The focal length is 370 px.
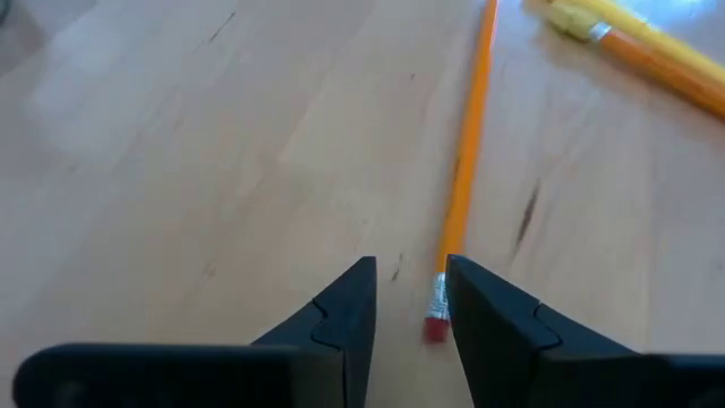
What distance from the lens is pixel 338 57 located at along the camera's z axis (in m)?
0.19

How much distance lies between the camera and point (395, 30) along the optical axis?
0.656 ft

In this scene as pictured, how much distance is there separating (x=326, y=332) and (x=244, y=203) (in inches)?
3.57

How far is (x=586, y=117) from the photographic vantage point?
6.75 inches

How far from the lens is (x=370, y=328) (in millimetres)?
90

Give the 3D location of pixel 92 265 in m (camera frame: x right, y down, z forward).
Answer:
(-0.094, 0.020, 0.125)

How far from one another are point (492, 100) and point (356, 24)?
8.7 cm

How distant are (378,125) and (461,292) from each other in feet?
0.32

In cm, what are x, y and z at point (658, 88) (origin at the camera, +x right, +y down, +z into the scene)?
(14.8, -6.0, 18.3)

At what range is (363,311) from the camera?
0.252ft

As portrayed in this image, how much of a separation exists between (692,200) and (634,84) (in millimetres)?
69

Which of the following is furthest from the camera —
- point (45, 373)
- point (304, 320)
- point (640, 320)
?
point (640, 320)

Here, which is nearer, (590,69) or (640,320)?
(640,320)

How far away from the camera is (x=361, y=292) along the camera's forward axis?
0.08 meters

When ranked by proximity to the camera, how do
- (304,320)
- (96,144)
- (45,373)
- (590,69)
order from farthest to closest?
(590,69) > (96,144) > (304,320) > (45,373)

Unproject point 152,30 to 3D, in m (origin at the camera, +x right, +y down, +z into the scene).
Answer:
(-0.113, -0.094, 0.192)

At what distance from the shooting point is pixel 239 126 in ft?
0.53

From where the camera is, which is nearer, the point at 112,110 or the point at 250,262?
the point at 250,262

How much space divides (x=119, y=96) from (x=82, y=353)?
0.17 meters

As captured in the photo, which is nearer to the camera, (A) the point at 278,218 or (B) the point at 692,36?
(A) the point at 278,218

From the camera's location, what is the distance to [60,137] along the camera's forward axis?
0.501 feet

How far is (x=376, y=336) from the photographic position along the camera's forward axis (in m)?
0.12

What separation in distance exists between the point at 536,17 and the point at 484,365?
0.690 ft
